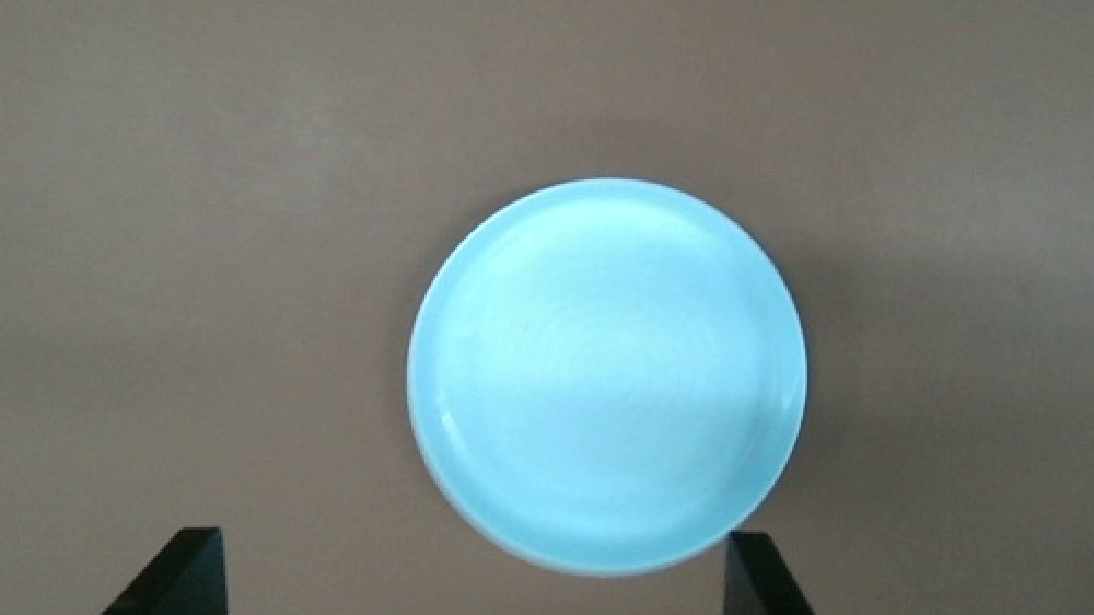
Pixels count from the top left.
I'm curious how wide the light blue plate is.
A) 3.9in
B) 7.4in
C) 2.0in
B)
